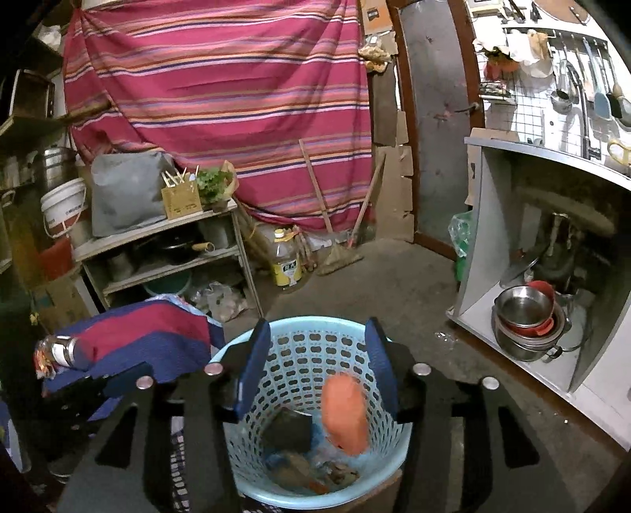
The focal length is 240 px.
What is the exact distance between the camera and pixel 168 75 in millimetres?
781

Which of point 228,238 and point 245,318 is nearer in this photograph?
point 228,238

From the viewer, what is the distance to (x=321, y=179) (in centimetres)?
143.6

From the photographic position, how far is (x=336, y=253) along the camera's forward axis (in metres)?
1.492

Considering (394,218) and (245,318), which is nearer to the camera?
(245,318)

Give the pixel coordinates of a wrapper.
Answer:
(345, 414)

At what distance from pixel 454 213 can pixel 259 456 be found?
57.92 inches

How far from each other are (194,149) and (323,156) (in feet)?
2.472

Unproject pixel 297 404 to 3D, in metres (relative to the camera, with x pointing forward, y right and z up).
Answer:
(0.383, -0.033, -0.263)

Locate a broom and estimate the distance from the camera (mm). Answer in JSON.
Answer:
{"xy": [338, 258], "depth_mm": 1487}

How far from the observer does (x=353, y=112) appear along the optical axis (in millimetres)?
1325

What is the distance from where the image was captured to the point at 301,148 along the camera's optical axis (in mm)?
1332

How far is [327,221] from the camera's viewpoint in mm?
1472

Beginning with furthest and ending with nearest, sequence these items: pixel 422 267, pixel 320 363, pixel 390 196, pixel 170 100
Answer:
pixel 390 196 → pixel 422 267 → pixel 170 100 → pixel 320 363

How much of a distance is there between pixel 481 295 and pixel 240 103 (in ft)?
4.781

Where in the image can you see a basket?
[316, 399]

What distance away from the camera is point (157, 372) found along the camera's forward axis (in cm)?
25.2

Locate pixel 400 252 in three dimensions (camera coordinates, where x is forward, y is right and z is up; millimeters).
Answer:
(1559, 572, 48)

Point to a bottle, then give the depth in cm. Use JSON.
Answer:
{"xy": [287, 264], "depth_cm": 124.4}

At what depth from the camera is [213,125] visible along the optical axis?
103.0 cm

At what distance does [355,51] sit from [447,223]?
1.272m

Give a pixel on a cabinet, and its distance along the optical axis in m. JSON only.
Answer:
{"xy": [485, 245], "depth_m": 0.682}
